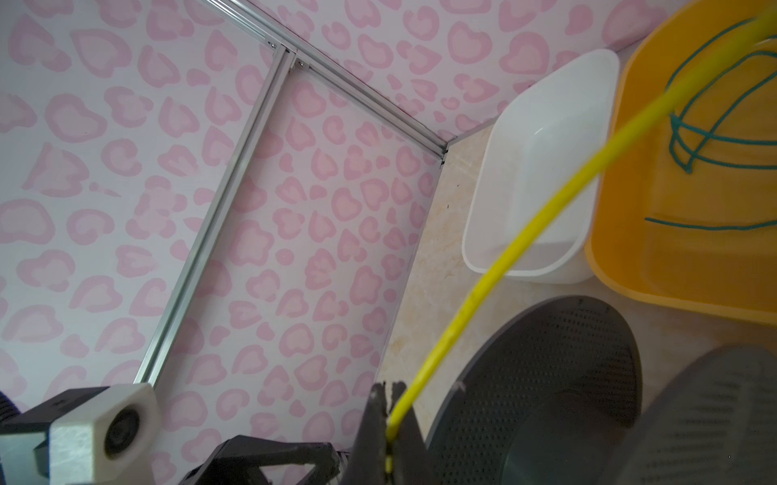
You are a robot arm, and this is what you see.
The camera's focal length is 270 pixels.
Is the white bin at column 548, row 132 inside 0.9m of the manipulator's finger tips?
yep
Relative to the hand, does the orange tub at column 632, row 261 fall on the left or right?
right
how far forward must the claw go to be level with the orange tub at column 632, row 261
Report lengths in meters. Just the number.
0.147
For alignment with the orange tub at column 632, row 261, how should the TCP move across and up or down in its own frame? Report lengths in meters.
right by 0.223, down by 0.035
